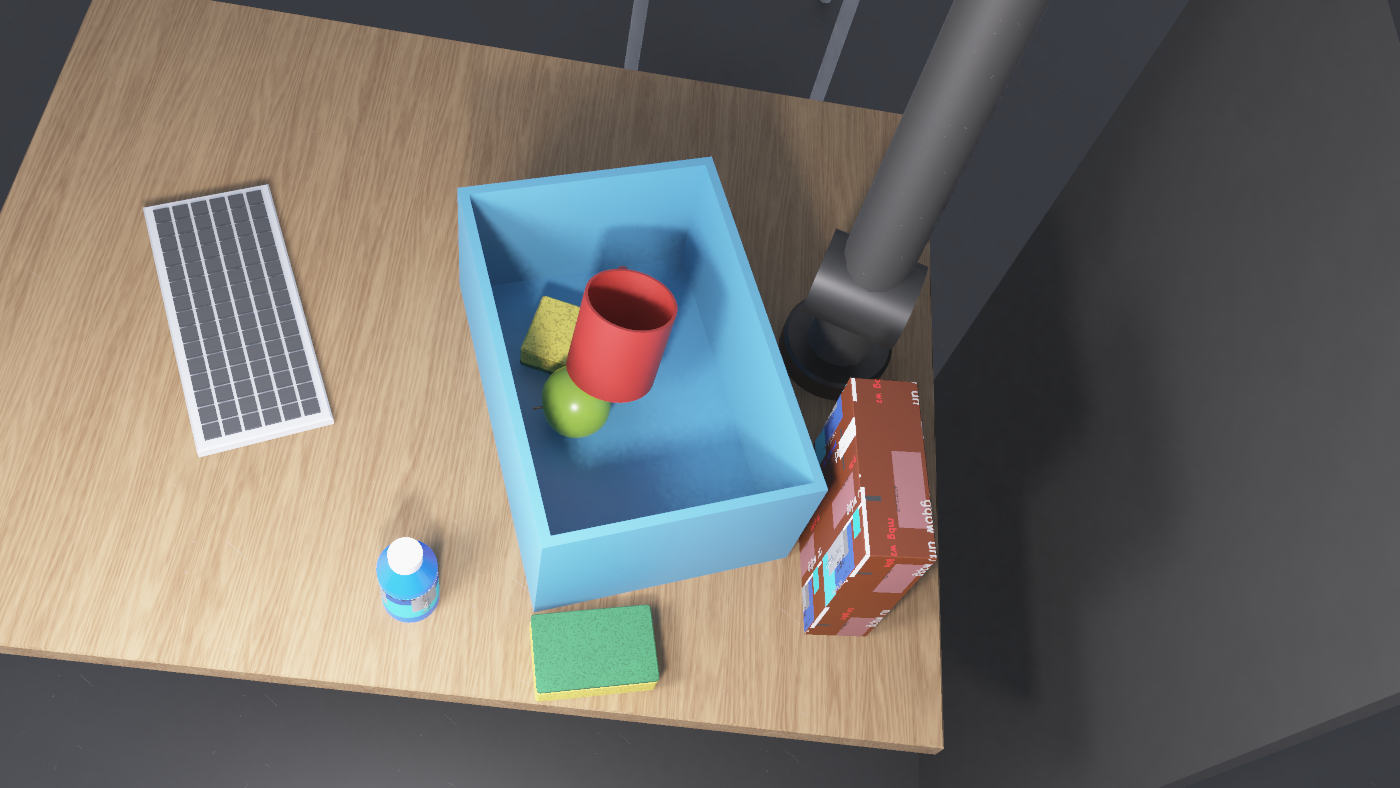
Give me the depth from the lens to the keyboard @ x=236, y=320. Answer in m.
about 1.25 m
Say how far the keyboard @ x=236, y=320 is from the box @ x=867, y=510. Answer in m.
about 0.68 m
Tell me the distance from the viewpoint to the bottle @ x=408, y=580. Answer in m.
about 1.07 m
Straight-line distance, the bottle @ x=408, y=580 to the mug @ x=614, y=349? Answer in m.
about 0.28 m
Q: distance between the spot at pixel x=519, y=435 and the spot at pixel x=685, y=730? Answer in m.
about 0.99 m
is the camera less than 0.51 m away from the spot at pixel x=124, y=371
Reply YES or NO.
NO
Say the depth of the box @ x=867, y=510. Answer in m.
about 1.04 m
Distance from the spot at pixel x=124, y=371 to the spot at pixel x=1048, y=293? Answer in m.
about 1.15 m
